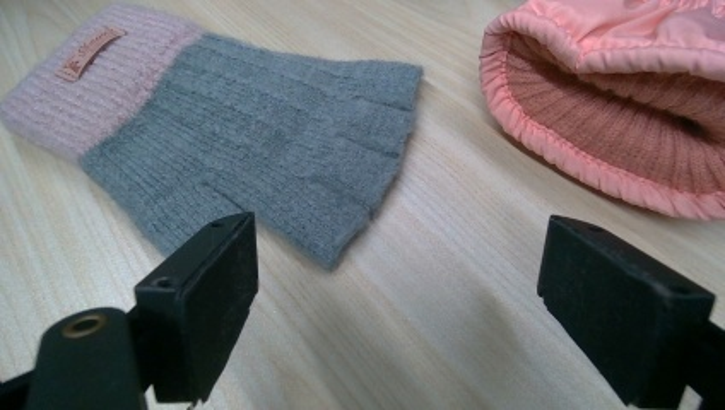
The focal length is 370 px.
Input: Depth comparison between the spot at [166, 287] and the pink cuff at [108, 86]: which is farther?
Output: pink cuff at [108, 86]
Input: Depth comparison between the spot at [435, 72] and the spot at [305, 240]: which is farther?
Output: spot at [435, 72]
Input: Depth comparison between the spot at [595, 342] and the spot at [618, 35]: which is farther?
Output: spot at [618, 35]
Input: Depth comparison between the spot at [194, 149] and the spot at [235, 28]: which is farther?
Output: spot at [235, 28]
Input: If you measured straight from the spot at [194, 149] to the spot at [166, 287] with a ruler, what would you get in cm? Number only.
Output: 9.6
